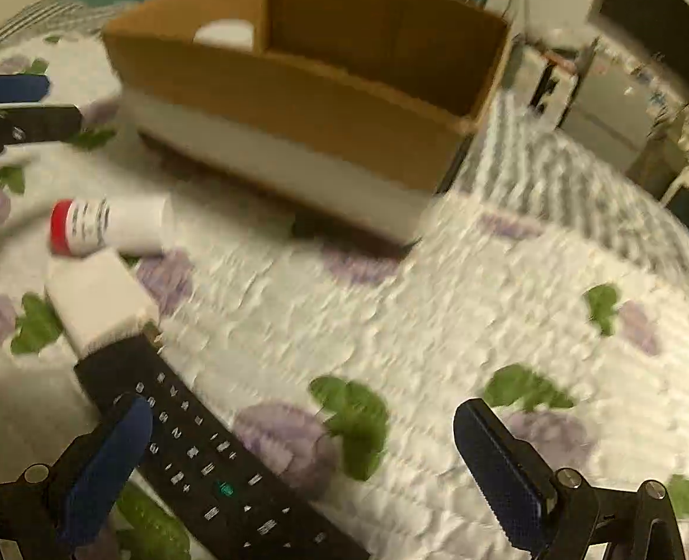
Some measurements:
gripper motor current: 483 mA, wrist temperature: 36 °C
(1) Could you estimate how far the point at <217, 478> is from the camera?
Solution: About 4.6 inches
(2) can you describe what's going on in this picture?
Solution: a robot gripper with two dark fingers is held over a quilted cloth with a purple flower and green leaf pattern. a black remote, a small white block-like item and a white container lie on the left, with an open cardboard box behind them. the background is a blurry, cluttered room.
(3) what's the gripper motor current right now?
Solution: the gripper motor current is 483 mA.
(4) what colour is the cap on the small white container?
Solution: red
(5) How distant is the white rectangular box at <99, 301> from the point at <217, 478>?
Solution: About 3.8 inches
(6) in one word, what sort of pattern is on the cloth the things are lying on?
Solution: floral
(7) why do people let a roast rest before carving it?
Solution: resting lets the juices settle back into the meat so it stays moist when you cut it.
(8) How far back from the white rectangular box at <99, 301> is the spot at <538, 366> along the optical axis?
Solution: About 1.4 inches
